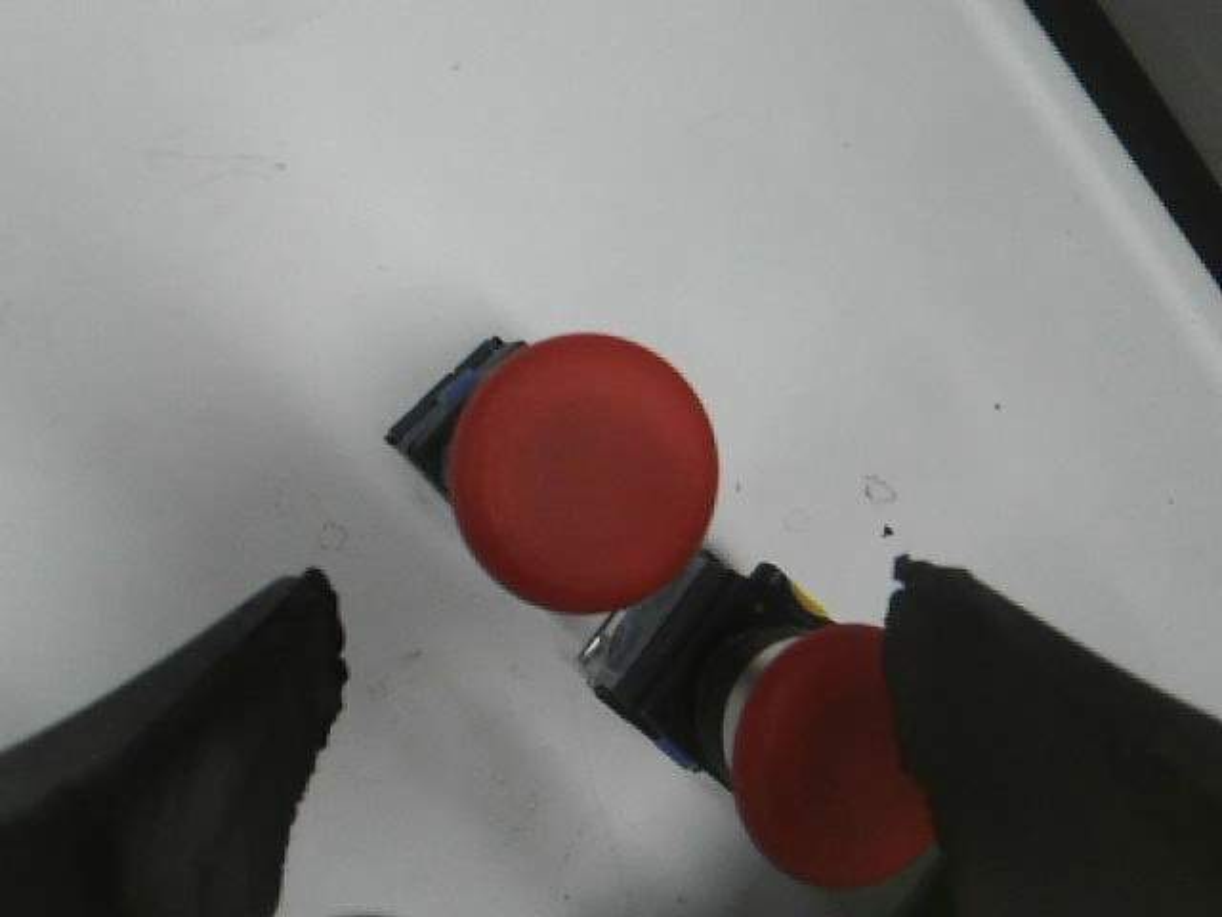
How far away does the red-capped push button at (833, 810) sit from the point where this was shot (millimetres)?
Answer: Its depth is about 139 millimetres.
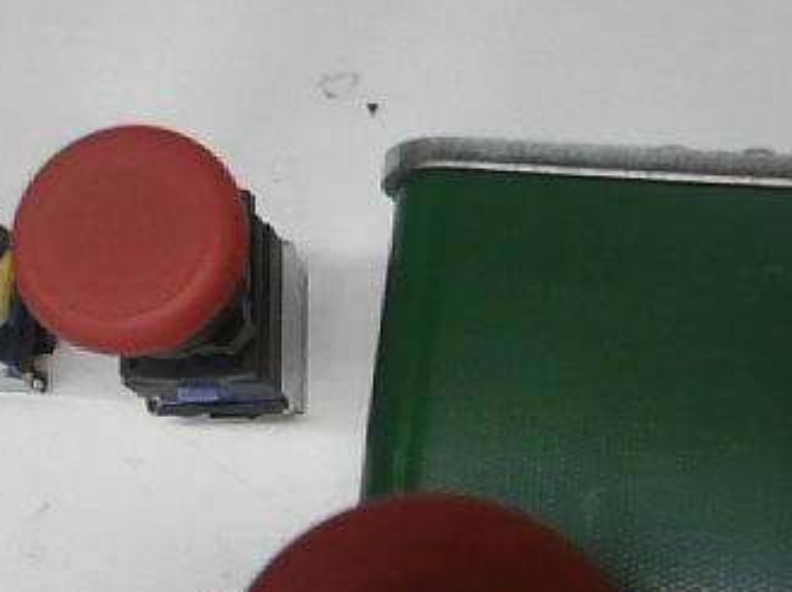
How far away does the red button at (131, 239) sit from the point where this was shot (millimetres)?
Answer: Its depth is about 186 millimetres.
